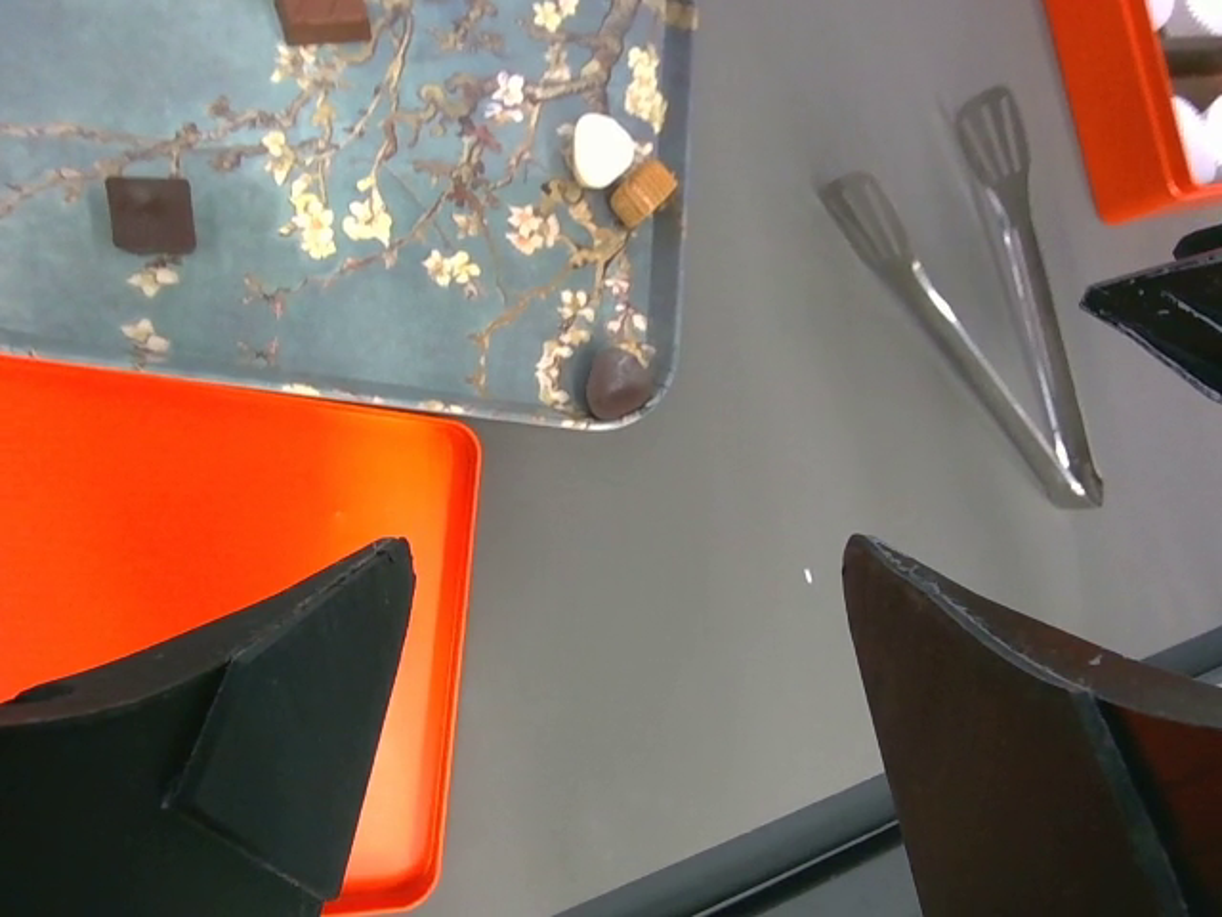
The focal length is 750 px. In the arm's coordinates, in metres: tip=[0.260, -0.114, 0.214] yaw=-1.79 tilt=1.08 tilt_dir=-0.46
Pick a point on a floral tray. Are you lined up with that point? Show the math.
Floral tray: pixel (405, 249)
Going straight down, the gripper lands at: (446, 566)
Gap right in the image: about -0.026 m
Gap up in the image: about 0.138 m
Image right, in the arm's axes = (cos(yaw), sin(yaw)) = (cos(-1.79), sin(-1.79)) = (-0.217, -0.976)
Image up, in the arm's axes = (-sin(yaw), cos(yaw)) = (0.976, -0.217)
Move = gap right * image right + gap up * image up = -0.026 * (-0.217, -0.976) + 0.138 * (0.976, -0.217) = (0.140, -0.005) m
Goal = tip + move = (0.260, -0.114) + (0.140, -0.005) = (0.400, -0.119) m
Distance to move = sqrt(0.140^2 + (-0.005)^2) = 0.140 m
Lined up (within 0.02 m)? 0.140 >= 0.02, so no
